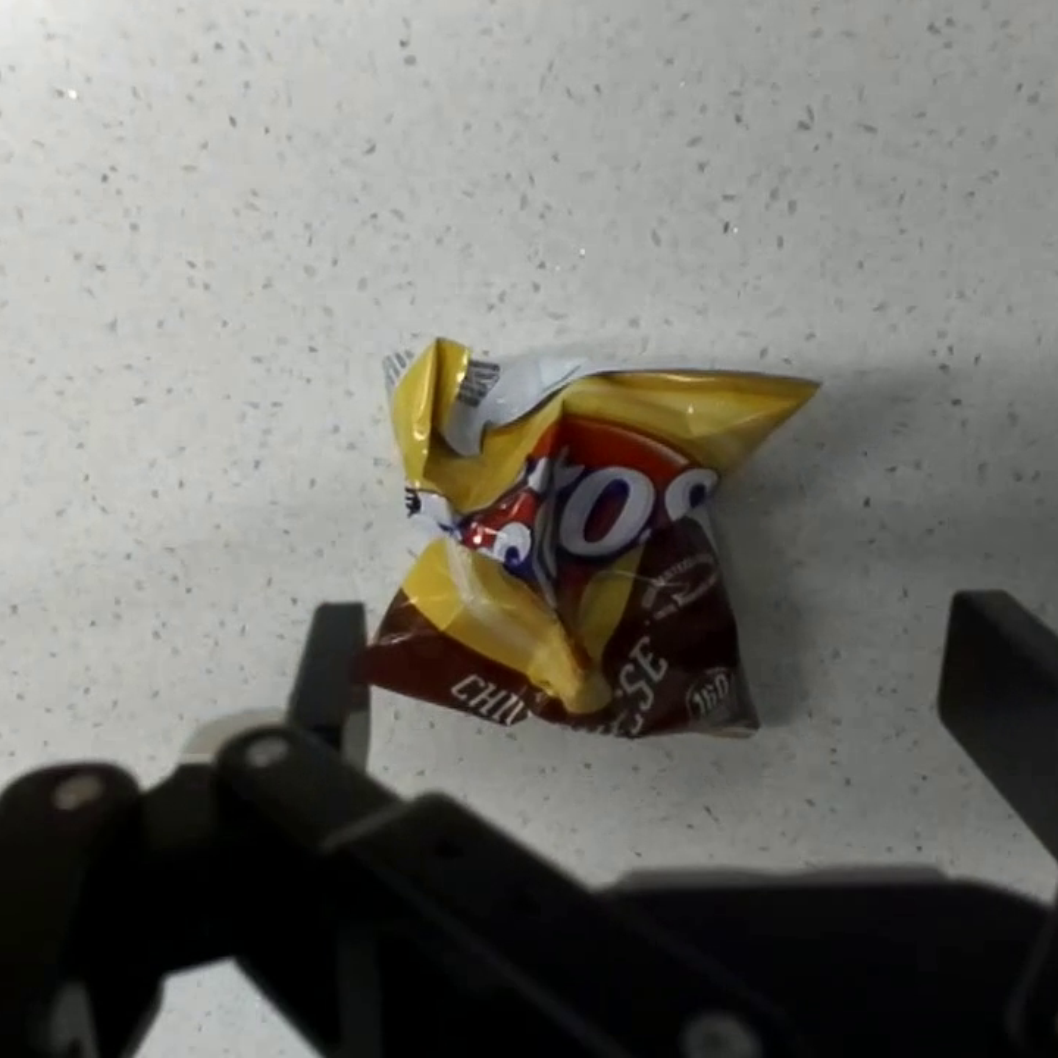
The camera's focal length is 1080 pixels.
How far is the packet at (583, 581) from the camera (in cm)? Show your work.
Actual size ≈ 8.4 cm
Edge pixels: (568, 724), (606, 371)
Size in pixels = √((606 - 568)² + (724 - 371)²) = 355 px
Depth = focal length × actual size / size in pixels = 1080 × 8.4 / 355 = 25.6 cm
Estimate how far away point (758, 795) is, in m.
0.310
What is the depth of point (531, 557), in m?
0.233
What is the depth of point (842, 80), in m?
0.252
